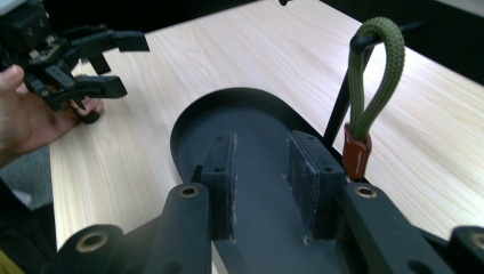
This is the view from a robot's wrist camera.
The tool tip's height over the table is 15.8 centimeters.
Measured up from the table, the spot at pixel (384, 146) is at 0.0 centimeters.
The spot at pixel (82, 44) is 9.9 centimeters above the table.
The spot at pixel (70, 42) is 10.0 centimeters above the table.
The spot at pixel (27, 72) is 10.3 centimeters above the table.
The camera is 25.2 centimeters above the table.
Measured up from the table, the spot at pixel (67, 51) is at 9.7 centimeters.
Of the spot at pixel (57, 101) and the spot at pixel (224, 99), the spot at pixel (57, 101) is higher.
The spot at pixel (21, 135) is 3.2 centimeters above the table.
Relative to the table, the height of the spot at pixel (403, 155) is 0.0 centimeters.
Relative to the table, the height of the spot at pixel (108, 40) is 9.5 centimeters.
